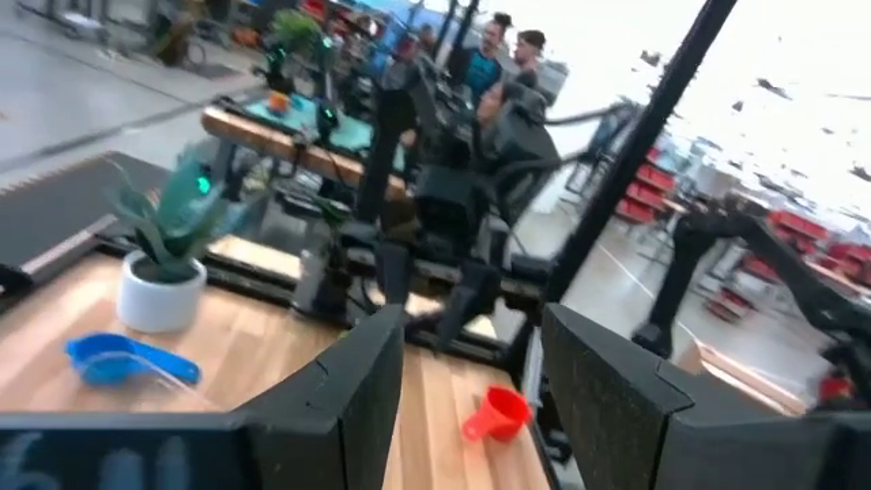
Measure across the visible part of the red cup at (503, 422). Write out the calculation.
True size ≈ 6.9 cm
Opposite edges: (480, 406), (516, 432)
Size in pixels = √((516 − 480)² + (432 − 406)²) = 44 px
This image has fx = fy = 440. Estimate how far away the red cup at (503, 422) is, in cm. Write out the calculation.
Distance = focal length × true size ÷ size in pixels = 440 × 6.9 ÷ 44 = 69.0 cm
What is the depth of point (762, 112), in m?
4.289
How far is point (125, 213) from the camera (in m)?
0.494
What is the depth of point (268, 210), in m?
2.771
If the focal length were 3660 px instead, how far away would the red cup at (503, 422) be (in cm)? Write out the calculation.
Distance = focal length × true size ÷ size in pixels = 3660 × 6.9 ÷ 44 = 574.0 cm
